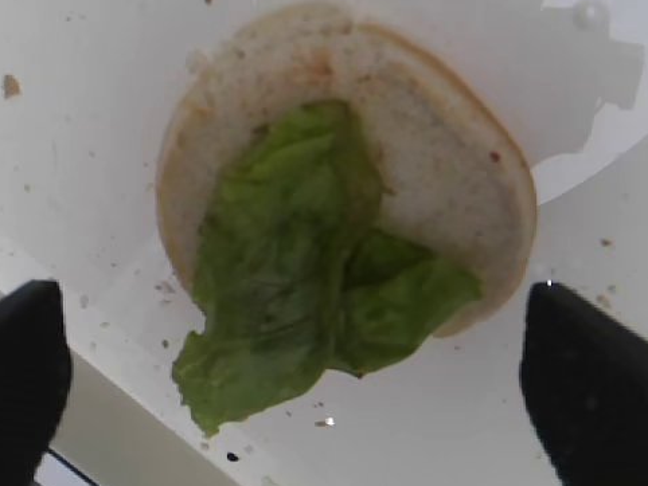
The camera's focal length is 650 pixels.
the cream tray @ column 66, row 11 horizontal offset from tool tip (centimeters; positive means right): -5.5
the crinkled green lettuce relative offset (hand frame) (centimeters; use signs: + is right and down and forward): [-0.1, -0.1, 2.6]
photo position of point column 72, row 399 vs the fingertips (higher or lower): lower
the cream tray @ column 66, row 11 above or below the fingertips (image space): above
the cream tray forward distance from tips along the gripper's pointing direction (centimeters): 6.2
